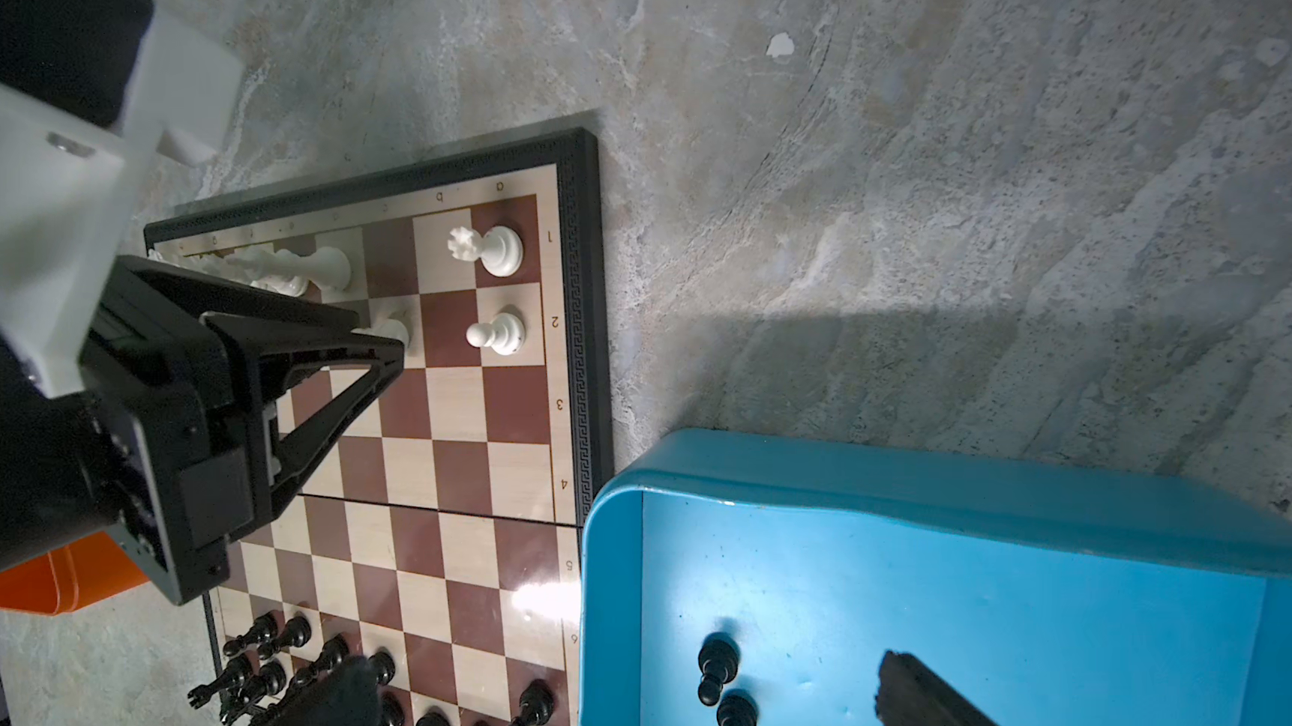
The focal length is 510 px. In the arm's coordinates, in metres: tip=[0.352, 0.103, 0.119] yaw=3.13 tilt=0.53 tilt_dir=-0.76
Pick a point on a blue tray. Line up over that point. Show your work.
Blue tray: at (897, 466)
Spot straight below the gripper: (732, 502)
Offset right in the image ≈ 0.053 m
Offset up in the image ≈ 0.023 m
Image right, in the arm's axes = (cos(yaw), sin(yaw)) = (cos(3.13), sin(3.13)) = (-1.000, 0.012)
Image up, in the arm's axes = (-sin(yaw), cos(yaw)) = (-0.012, -1.000)
Move = offset right × image right + offset up × image up = 0.053 × (-1.000, 0.012) + 0.023 × (-0.012, -1.000) = (-0.053, -0.022) m
Target = tip + move = (0.352, 0.103) + (-0.053, -0.022) = (0.299, 0.081) m
Length of the move = √((-0.053)² + (-0.022)²) = 0.057 m
Lined up already (within 0.02 m)? 0.057 ≥ 0.02, so no
